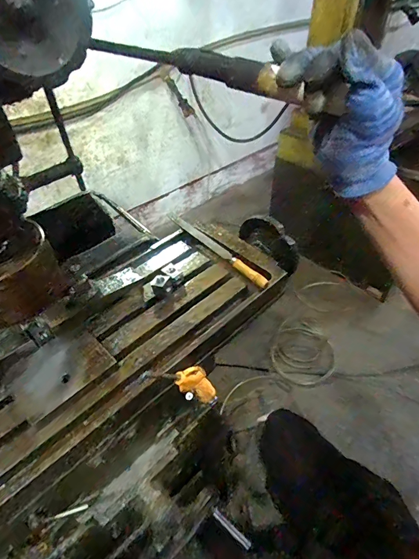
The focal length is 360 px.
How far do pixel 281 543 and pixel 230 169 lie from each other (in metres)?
2.17

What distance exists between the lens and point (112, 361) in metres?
0.51

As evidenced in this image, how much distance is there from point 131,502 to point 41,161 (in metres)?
1.40

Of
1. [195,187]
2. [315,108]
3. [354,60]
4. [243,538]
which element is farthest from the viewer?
[195,187]

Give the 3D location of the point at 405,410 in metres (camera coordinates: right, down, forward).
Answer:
(0.744, 0.497, 1.382)

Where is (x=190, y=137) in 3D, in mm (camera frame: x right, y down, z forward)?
(-108, -790, 2026)

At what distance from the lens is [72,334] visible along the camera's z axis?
0.55m

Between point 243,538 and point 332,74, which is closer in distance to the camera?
point 332,74

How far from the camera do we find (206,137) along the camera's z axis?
2.28 meters

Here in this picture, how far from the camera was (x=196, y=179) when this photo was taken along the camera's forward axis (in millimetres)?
2241

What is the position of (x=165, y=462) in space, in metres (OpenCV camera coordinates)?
(-0.074, 0.305, 0.607)

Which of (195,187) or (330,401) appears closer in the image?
(330,401)

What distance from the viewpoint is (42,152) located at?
1.51 m

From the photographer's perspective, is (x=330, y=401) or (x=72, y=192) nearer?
(x=330, y=401)

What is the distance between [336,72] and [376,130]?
50mm

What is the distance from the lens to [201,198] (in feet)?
7.69

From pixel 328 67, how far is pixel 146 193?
1910 mm

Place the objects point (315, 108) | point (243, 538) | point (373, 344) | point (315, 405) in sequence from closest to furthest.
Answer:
point (315, 108) < point (243, 538) < point (315, 405) < point (373, 344)

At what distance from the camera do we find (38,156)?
150.5 cm

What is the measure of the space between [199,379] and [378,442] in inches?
42.95

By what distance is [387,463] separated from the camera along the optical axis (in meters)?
1.26

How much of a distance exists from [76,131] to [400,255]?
1.64 m

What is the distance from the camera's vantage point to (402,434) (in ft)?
4.37
